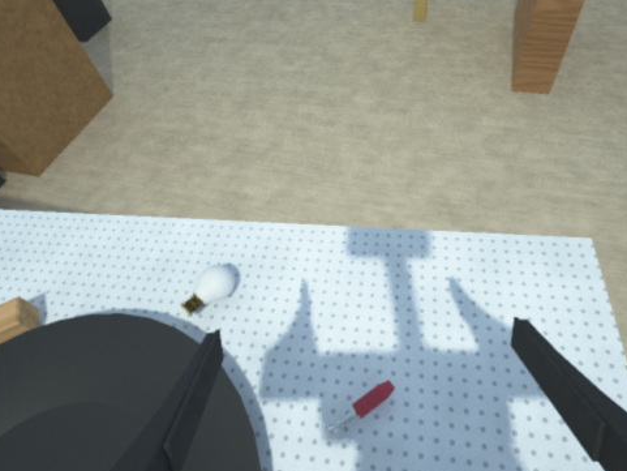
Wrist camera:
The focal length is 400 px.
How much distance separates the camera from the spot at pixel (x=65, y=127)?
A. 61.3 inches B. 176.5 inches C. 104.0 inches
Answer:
A
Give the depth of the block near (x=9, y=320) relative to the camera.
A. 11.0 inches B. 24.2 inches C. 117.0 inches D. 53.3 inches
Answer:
A
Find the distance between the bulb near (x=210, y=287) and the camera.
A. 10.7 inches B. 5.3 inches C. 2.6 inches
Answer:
A
